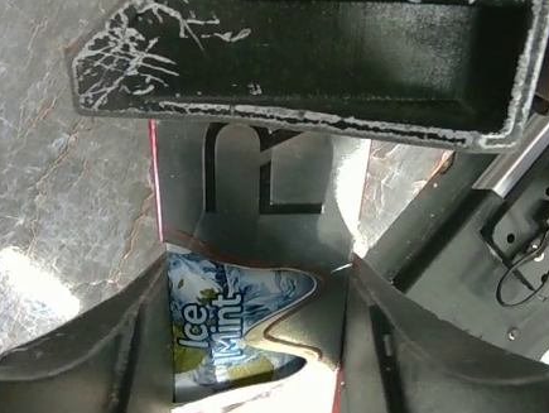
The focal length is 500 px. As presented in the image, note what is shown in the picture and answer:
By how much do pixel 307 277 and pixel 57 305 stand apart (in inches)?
6.94

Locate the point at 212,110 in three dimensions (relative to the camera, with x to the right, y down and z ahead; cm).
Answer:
(-1.1, -1.8, 9.1)

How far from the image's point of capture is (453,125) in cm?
8.1

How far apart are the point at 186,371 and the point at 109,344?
4.8cm

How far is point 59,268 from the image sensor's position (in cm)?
24.6

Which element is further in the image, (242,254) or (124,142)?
(124,142)

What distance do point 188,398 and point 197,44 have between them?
8.7 centimetres

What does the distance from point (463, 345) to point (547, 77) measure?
49mm

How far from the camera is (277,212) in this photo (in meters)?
0.113

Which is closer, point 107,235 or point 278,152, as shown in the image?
point 278,152

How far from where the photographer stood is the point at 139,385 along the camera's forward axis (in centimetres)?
8.8

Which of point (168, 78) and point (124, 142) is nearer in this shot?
point (168, 78)

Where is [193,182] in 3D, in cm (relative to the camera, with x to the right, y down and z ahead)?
(-1.8, -0.5, 11.0)

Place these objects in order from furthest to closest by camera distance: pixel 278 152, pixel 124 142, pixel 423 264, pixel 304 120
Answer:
pixel 423 264 > pixel 124 142 > pixel 278 152 > pixel 304 120

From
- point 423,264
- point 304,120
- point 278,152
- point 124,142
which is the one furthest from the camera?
point 423,264

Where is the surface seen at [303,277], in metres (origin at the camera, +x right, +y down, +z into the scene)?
(0.007, 0.017, 0.120)

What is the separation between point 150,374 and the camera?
0.097m

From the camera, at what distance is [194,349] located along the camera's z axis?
12.3 centimetres

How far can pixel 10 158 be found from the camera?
23.3 centimetres

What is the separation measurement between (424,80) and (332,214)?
41mm

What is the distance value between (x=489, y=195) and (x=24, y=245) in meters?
0.269

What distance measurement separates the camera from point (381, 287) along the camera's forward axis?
0.112m

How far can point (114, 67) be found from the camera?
0.091m
